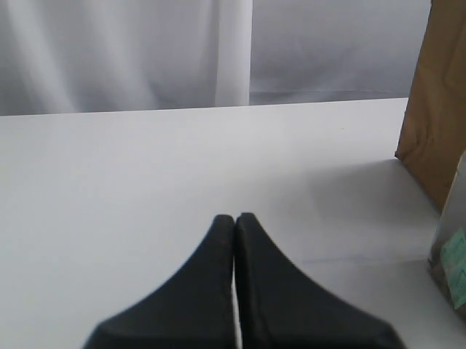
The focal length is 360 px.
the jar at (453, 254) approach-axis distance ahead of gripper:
5.5 in
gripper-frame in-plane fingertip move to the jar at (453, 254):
6.8 in to the right and 3.9 in down
